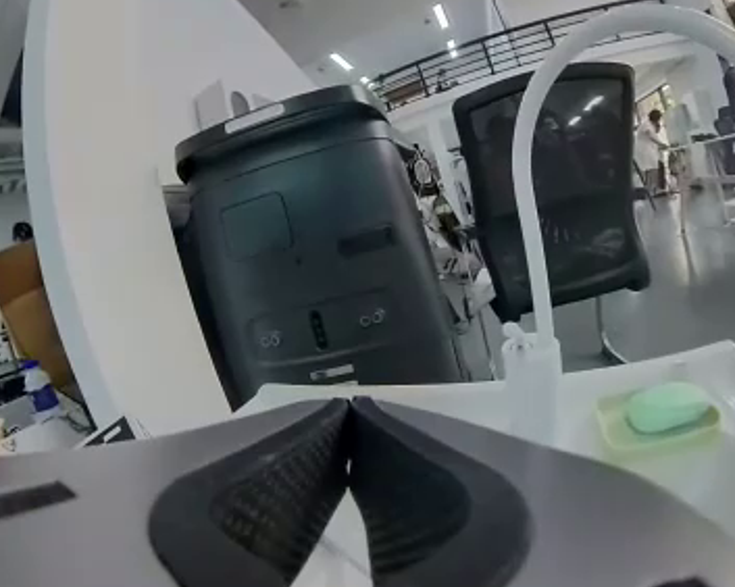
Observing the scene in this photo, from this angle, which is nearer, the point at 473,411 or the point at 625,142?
the point at 473,411

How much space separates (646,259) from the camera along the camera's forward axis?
69.9 cm

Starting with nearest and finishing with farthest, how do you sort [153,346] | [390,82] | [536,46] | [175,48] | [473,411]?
1. [473,411]
2. [153,346]
3. [175,48]
4. [536,46]
5. [390,82]

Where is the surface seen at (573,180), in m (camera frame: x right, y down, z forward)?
(0.534, -0.276, 0.693)

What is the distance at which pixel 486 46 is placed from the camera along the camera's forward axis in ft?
13.589

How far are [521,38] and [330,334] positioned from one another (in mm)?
5907

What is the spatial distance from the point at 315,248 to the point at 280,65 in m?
2.976

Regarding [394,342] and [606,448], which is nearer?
[606,448]

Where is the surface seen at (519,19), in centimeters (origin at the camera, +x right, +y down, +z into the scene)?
(265.5, -453.3, 383.1)

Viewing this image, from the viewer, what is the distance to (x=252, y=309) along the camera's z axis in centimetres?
68.4

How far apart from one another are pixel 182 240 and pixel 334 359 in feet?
1.843

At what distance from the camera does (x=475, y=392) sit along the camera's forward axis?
0.390 meters

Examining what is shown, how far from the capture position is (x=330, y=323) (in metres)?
0.671

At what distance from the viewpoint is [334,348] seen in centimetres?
68.2

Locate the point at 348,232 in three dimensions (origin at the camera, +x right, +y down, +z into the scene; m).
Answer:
(-0.038, -0.125, 0.633)

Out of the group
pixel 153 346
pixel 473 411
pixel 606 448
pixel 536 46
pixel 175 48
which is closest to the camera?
pixel 606 448

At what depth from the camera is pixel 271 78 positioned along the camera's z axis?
91.84 inches

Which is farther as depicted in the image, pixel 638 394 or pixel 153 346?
pixel 153 346

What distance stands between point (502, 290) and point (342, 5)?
6.346 m

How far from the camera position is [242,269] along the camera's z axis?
66.8 cm

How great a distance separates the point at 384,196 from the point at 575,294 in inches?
22.39

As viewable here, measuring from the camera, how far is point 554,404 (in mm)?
281

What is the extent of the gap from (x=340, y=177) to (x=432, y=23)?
241.72 inches
